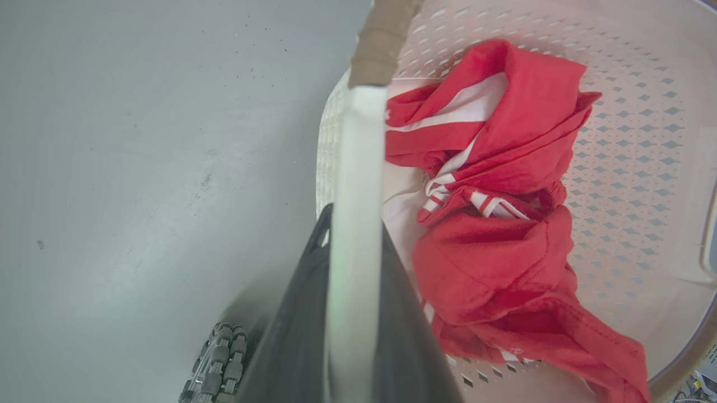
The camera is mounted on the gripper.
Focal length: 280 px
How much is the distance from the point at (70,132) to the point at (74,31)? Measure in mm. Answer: Around 136 mm.
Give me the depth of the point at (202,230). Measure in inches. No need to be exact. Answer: That's 16 in.
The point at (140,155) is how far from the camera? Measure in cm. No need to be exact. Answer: About 38 cm.
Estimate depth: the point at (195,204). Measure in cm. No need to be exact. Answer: It's 41 cm away.
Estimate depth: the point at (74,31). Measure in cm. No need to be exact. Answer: Roughly 34 cm.
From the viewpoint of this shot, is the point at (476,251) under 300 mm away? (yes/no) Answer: Yes
